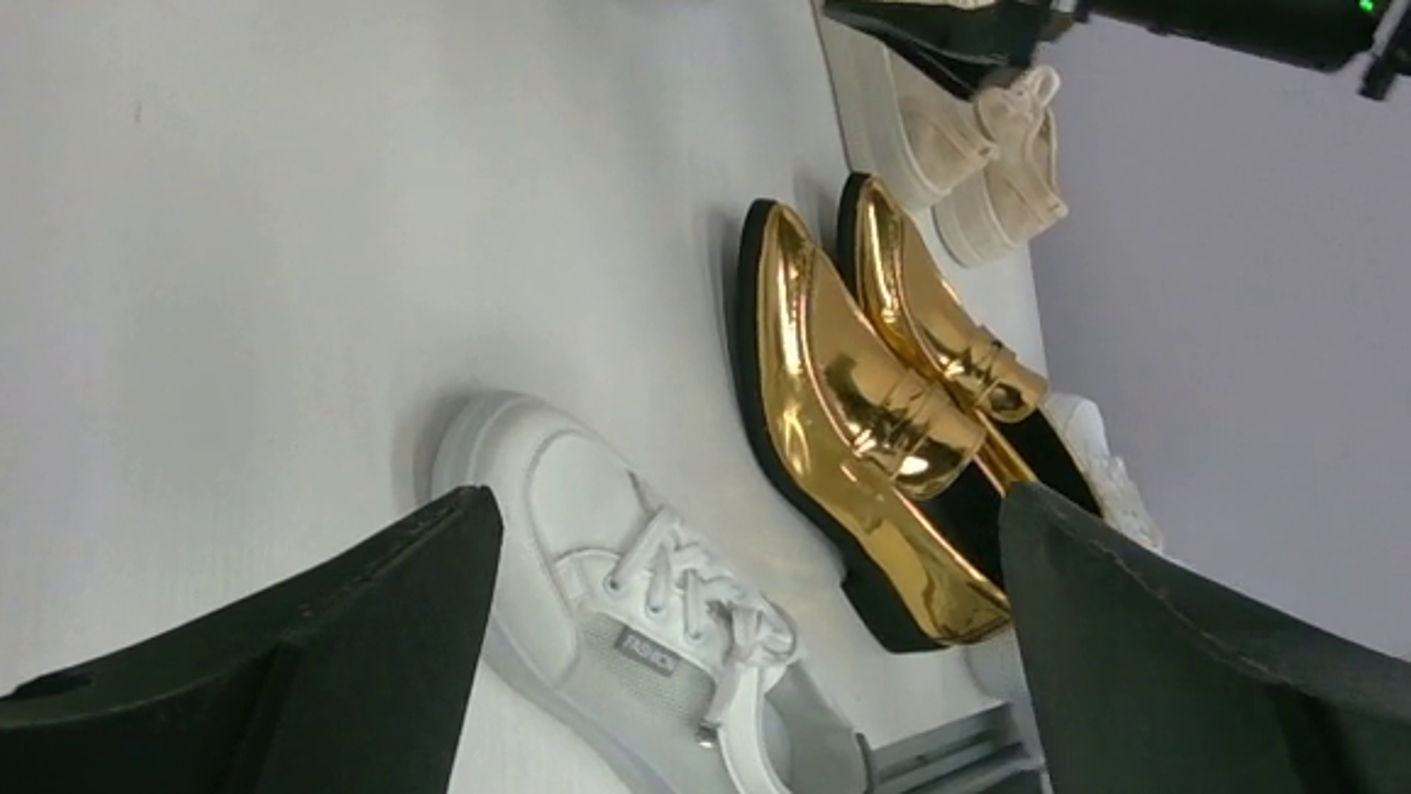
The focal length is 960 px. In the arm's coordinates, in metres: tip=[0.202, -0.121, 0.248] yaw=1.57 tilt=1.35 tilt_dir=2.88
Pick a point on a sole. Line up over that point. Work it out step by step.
Sole: at (865, 585)
Where the gripper would land: (181, 619)
Offset right in the image ≈ 0.360 m
Offset up in the image ≈ 0.053 m
Image right, in the arm's axes = (cos(yaw), sin(yaw)) = (cos(1.57), sin(1.57)) = (0.001, 1.000)
Image up, in the arm's axes = (-sin(yaw), cos(yaw)) = (-1.000, 0.001)
Move = offset right × image right + offset up × image up = 0.360 × (0.001, 1.000) + 0.053 × (-1.000, 0.001) = (-0.053, 0.360) m
Goal = tip + move = (0.202, -0.121) + (-0.053, 0.360) = (0.149, 0.239) m
Length of the move = √((-0.053)² + 0.360²) = 0.364 m
Lined up to begin with (within 0.02 m)? 0.364 ≥ 0.02, so no
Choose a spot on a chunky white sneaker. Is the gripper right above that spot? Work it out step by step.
Chunky white sneaker: at (626, 629)
Where the gripper would land: (181, 619)
Offset right in the image ≈ 0.140 m
Offset up in the image ≈ 0.006 m
Image right, in the arm's axes = (cos(yaw), sin(yaw)) = (cos(1.57), sin(1.57)) = (0.001, 1.000)
Image up, in the arm's axes = (-sin(yaw), cos(yaw)) = (-1.000, 0.001)
Move = offset right × image right + offset up × image up = 0.140 × (0.001, 1.000) + 0.006 × (-1.000, 0.001) = (-0.006, 0.140) m
Goal = tip + move = (0.202, -0.121) + (-0.006, 0.140) = (0.196, 0.019) m
Length of the move = √((-0.006)² + 0.140²) = 0.140 m
Lined up (within 0.02 m)? 0.140 ≥ 0.02, so no
